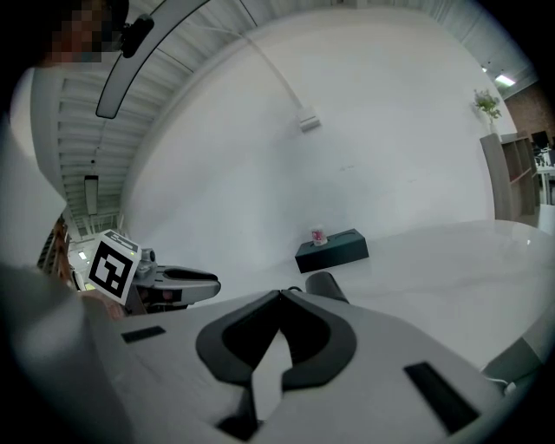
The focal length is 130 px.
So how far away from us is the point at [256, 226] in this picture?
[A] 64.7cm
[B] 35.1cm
[A]
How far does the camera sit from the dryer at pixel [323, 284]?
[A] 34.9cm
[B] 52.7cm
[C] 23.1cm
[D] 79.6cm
[C]
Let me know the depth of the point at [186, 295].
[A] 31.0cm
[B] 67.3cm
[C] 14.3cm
[C]
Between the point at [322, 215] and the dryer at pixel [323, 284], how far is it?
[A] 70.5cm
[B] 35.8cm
[B]
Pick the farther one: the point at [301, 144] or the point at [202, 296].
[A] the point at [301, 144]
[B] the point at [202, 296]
[A]
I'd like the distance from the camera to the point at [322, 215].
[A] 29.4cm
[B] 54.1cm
[B]
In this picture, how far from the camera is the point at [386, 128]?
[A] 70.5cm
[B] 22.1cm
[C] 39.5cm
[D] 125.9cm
[C]
